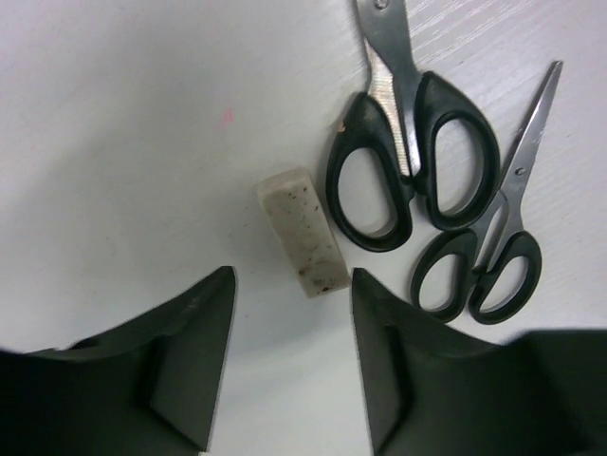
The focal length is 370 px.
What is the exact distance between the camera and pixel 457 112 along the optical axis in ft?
0.41

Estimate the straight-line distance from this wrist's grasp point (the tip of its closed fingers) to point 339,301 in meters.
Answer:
0.04

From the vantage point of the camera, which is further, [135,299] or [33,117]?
[135,299]

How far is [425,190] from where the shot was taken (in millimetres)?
139

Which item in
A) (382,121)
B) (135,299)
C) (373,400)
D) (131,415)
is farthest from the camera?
(135,299)

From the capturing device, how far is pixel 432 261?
16.1 centimetres

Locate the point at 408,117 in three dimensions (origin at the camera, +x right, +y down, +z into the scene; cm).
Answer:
(3.5, -4.0, 12.7)

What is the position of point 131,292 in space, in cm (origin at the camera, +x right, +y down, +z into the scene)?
(-7.7, 2.6, 16.3)

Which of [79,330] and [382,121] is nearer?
[382,121]

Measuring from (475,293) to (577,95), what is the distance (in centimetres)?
9.0

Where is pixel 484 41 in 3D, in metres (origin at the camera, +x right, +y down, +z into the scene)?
(0.058, -0.062, 0.119)

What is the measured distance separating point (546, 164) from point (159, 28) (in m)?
0.15

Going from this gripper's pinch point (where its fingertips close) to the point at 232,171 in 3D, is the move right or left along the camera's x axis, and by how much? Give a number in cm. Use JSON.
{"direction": "left", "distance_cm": 2.1}

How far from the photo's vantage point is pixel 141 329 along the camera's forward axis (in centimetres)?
8.4

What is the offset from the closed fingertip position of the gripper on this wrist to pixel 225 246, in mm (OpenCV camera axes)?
(-28, -11, 5)

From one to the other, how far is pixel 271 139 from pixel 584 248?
15.0 cm

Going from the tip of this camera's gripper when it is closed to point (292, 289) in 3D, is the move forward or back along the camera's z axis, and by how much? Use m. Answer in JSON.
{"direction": "forward", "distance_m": 0.019}

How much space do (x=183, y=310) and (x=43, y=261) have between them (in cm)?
9.5

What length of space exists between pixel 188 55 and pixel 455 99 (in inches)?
3.50

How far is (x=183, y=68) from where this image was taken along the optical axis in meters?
0.12

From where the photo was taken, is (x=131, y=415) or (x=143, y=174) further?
(x=143, y=174)

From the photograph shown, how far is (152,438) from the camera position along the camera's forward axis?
0.247 feet

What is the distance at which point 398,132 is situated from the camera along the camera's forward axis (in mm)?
129

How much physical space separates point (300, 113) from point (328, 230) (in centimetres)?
4.5

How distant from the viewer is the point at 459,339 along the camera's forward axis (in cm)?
7.4

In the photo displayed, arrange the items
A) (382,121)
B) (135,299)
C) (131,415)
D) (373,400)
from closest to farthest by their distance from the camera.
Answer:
(131,415) → (373,400) → (382,121) → (135,299)

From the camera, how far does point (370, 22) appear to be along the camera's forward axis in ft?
0.37
